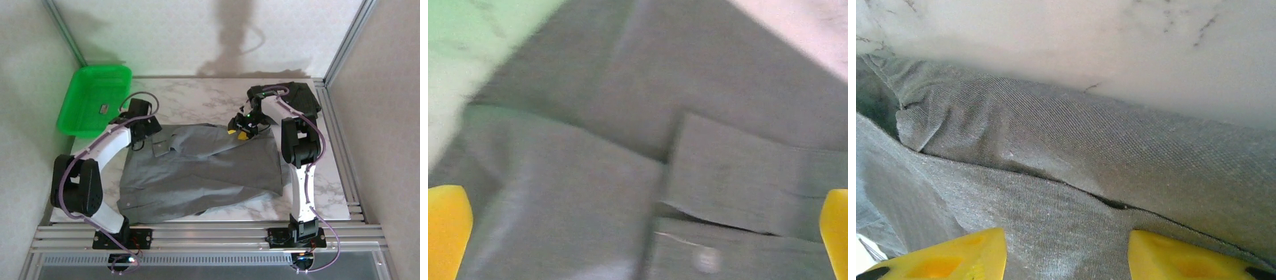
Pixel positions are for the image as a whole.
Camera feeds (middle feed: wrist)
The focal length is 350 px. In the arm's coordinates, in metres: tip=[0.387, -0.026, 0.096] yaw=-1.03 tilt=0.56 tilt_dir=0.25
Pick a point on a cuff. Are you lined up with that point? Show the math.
Cuff: at (732, 184)
Spot straight below the gripper: (617, 159)
Offset right in the picture: about 0.062 m
Offset up in the picture: about -0.014 m
Picture right, in the arm's axes = (cos(yaw), sin(yaw)) = (cos(-1.03), sin(-1.03)) = (0.515, -0.857)
Picture up, in the arm's axes = (-sin(yaw), cos(yaw)) = (0.857, 0.515)
Move = offset right * picture right + offset up * picture up = 0.062 * (0.515, -0.857) + (-0.014) * (0.857, 0.515) = (0.020, -0.060) m
New position = tip + move = (0.387, -0.026) + (0.020, -0.060) = (0.407, -0.086) m
Distance to move = sqrt(0.020^2 + (-0.060)^2) = 0.063 m
Lined up (within 0.02 m)? 0.063 >= 0.02, so no
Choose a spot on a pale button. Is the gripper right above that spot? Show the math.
Pale button: at (705, 262)
Spot straight below the gripper: (617, 159)
Offset right in the picture: about 0.046 m
Offset up in the picture: about -0.053 m
Picture right, in the arm's axes = (cos(yaw), sin(yaw)) = (cos(-1.03), sin(-1.03)) = (0.515, -0.857)
Picture up, in the arm's axes = (-sin(yaw), cos(yaw)) = (0.857, 0.515)
Move = offset right * picture right + offset up * picture up = 0.046 * (0.515, -0.857) + (-0.053) * (0.857, 0.515) = (-0.022, -0.067) m
New position = tip + move = (0.387, -0.026) + (-0.022, -0.067) = (0.365, -0.093) m
Distance to move = sqrt((-0.022)^2 + (-0.067)^2) = 0.071 m
Lined up (within 0.02 m)? 0.071 >= 0.02, so no
